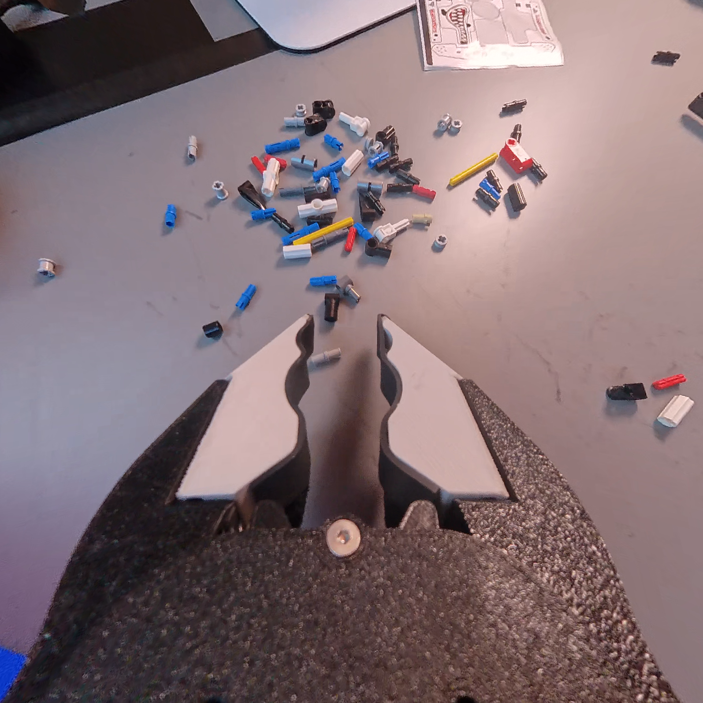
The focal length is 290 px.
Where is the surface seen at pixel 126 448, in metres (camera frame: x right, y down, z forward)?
(-0.112, 0.049, 0.147)

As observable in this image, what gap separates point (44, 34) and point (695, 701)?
55.9 cm

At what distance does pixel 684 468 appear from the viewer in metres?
0.144

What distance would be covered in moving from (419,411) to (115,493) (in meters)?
0.074

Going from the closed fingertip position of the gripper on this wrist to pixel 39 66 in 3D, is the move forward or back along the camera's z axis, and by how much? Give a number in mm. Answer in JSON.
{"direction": "forward", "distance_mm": 71}

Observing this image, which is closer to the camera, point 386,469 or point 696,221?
point 386,469

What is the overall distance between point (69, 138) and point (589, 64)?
383 mm

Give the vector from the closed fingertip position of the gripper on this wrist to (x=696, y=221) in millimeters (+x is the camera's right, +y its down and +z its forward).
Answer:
(215, -67, 31)

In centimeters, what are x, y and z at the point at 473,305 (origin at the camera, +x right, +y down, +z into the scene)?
(7.0, -2.6, 16.9)

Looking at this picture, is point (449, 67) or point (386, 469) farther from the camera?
point (449, 67)

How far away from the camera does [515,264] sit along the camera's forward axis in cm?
17.6

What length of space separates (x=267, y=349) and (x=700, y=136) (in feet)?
1.060

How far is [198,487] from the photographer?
0.064 m

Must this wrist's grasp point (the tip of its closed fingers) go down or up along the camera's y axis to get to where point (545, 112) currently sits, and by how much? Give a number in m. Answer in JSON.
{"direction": "up", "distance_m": 0.156}

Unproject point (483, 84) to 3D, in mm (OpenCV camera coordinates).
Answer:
(98, -198, 219)

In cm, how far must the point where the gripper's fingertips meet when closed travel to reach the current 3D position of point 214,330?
7.4

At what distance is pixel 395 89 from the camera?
0.714 feet

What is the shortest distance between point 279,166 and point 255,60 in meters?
0.112

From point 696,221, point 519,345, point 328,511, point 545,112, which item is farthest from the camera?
point 545,112

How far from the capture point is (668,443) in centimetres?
14.7

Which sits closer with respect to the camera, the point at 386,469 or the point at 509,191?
the point at 386,469

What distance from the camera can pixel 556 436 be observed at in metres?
0.148

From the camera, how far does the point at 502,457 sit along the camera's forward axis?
71mm

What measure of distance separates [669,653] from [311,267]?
242mm

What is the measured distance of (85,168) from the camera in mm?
197

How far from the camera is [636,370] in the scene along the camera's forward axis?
15.8cm

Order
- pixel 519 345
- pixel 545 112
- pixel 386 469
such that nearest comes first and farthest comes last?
pixel 386 469 → pixel 519 345 → pixel 545 112
